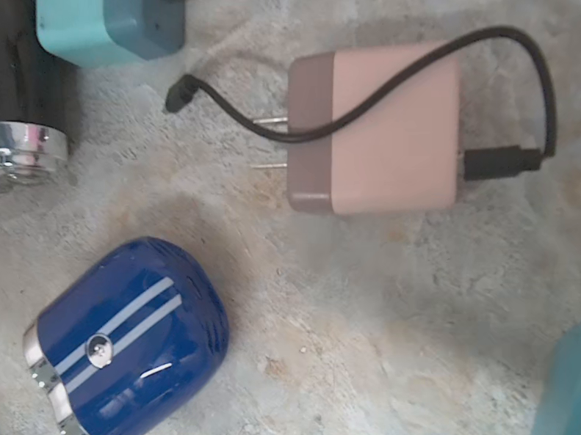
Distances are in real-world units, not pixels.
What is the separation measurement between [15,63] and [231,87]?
0.079 meters

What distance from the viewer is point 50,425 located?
20.5 centimetres

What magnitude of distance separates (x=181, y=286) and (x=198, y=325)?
0.043 feet

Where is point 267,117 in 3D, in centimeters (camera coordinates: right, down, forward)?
(-0.9, -3.2, 17.8)

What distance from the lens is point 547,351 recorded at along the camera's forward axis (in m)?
0.145

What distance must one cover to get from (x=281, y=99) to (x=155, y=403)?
0.105 meters

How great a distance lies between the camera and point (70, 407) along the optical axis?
0.160 m

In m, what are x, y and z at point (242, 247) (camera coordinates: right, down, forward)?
(-0.018, 0.011, 0.179)

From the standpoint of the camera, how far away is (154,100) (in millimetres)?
194

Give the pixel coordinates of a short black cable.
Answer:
[500, 161]

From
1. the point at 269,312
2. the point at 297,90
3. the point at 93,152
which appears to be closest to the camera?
the point at 297,90

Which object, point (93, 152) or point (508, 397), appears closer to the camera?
point (508, 397)

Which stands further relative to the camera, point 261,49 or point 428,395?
point 261,49

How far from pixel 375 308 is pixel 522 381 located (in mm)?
47

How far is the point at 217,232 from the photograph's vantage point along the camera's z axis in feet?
0.599

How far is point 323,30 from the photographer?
0.566 feet

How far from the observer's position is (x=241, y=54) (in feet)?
0.598

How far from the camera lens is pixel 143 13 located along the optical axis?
6.68 inches
